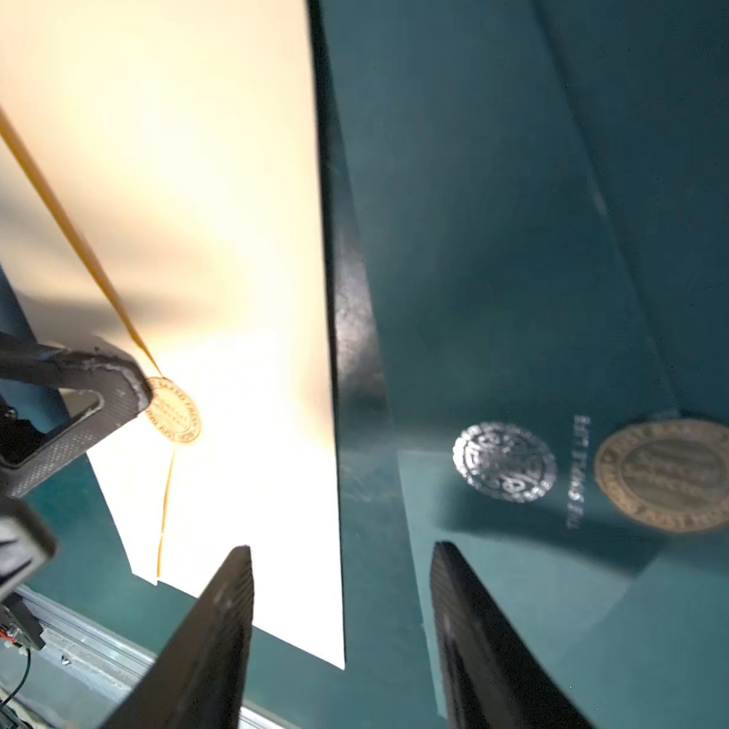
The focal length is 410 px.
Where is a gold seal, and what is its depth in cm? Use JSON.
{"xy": [171, 410], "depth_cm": 13.0}
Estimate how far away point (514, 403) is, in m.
0.083
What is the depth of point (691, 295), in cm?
6.3
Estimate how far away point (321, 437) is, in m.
0.109
